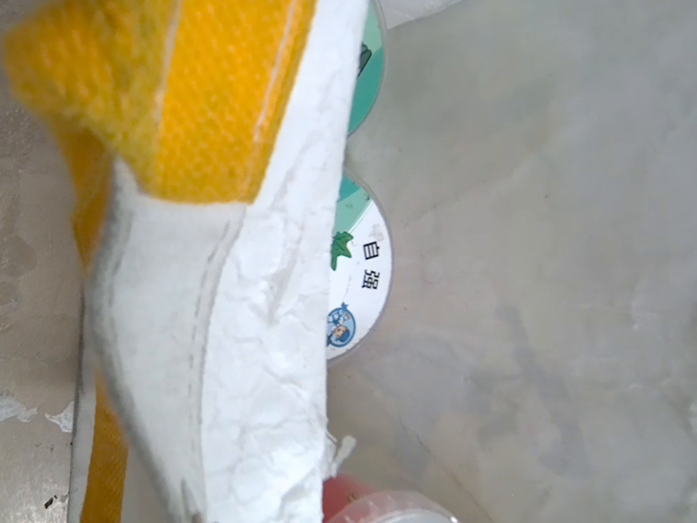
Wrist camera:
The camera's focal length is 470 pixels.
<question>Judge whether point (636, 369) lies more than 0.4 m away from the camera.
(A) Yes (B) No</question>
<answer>(B) No</answer>
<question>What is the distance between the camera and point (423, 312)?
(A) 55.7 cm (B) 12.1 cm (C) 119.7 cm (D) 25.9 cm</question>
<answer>(D) 25.9 cm</answer>
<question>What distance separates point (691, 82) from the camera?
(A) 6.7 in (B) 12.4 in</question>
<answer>(A) 6.7 in</answer>
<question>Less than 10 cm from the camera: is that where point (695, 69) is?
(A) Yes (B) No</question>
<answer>(B) No</answer>
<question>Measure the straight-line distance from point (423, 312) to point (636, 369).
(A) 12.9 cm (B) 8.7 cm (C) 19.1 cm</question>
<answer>(B) 8.7 cm</answer>
